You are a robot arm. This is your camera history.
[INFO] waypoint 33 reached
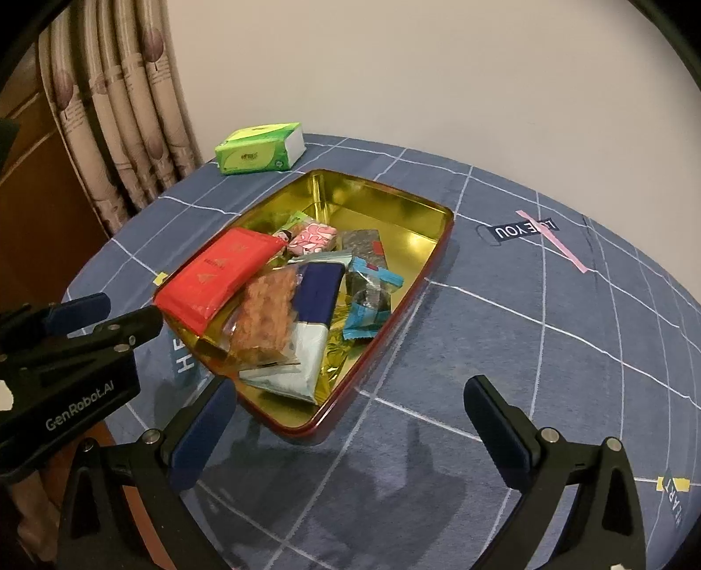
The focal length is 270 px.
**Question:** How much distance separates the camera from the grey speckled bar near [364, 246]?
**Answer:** I'd say 243 millimetres.

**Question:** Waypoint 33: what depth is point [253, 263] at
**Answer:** Its depth is about 200 millimetres.

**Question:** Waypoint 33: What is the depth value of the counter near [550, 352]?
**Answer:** 193 millimetres, roughly.

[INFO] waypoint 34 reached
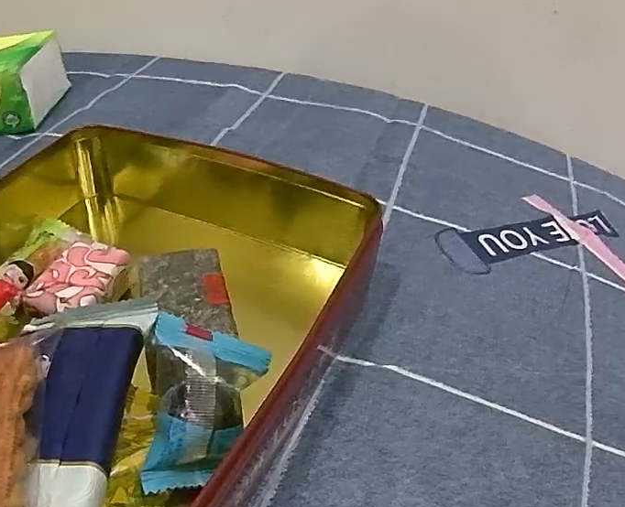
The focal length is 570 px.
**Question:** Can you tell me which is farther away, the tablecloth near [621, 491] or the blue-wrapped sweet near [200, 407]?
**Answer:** Looks like the tablecloth.

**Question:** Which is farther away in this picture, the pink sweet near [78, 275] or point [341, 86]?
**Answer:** My answer is point [341, 86].

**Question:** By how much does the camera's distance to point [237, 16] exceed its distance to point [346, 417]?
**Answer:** Looks like 262 millimetres.

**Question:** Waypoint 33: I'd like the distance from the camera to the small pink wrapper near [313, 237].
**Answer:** The depth is 254 millimetres.

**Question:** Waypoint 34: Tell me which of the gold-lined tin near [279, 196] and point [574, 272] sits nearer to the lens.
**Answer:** Looks like the gold-lined tin near [279, 196].

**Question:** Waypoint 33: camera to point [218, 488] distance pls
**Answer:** Approximately 133 millimetres.

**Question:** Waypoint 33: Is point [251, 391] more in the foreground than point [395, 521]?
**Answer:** No.

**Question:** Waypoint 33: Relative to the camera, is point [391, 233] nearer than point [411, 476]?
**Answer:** No.

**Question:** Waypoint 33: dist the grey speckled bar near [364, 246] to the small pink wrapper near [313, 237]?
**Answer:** It comes to 50 millimetres.

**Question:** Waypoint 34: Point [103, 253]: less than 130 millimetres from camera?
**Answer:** No.

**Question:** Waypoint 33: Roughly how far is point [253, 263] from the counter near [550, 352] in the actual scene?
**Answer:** It comes to 269 millimetres.

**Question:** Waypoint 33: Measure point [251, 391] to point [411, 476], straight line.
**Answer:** Around 130 millimetres.

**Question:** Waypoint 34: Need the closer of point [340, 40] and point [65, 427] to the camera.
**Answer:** Point [65, 427], it seems.

